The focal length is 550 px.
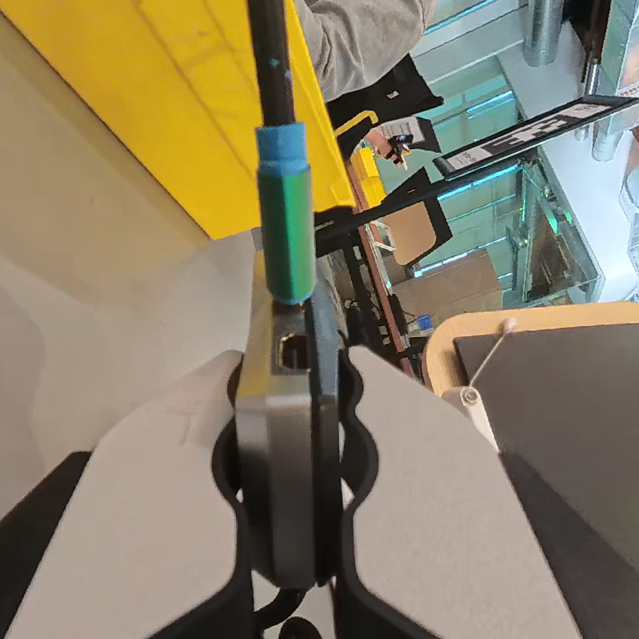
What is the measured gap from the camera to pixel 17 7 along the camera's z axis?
0.243 metres

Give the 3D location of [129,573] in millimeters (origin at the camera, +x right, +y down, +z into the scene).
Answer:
(-25, 34, 67)

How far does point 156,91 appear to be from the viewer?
28.8 centimetres

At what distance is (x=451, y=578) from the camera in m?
0.069

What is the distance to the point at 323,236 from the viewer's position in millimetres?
1166

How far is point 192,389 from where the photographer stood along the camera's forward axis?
0.351 feet

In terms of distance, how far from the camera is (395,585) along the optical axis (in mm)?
67

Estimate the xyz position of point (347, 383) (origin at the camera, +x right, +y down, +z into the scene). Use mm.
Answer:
(6, 15, 119)

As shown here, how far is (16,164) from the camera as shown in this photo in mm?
212

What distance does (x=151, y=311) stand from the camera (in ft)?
0.894

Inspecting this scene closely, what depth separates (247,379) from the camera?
9.5cm
